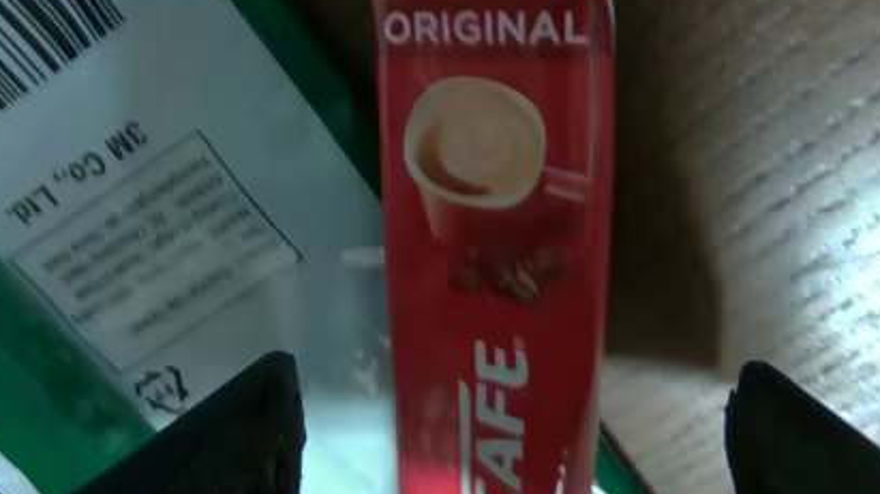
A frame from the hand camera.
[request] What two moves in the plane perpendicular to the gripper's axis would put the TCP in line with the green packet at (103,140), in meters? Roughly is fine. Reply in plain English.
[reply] The alignment correction needed for the green packet at (103,140) in the end effector's frame is 0.05 meters left and 0.03 meters up.
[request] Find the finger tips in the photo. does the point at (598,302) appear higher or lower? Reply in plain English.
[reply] The point at (598,302) is higher in the photo.
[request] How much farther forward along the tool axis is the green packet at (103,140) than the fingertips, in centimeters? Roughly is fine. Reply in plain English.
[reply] In the gripper's forward direction, the gap from the tips to the green packet at (103,140) measures 1 centimeter.
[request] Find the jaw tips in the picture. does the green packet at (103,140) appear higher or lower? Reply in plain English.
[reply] In the picture, the green packet at (103,140) appears higher than the jaw tips.
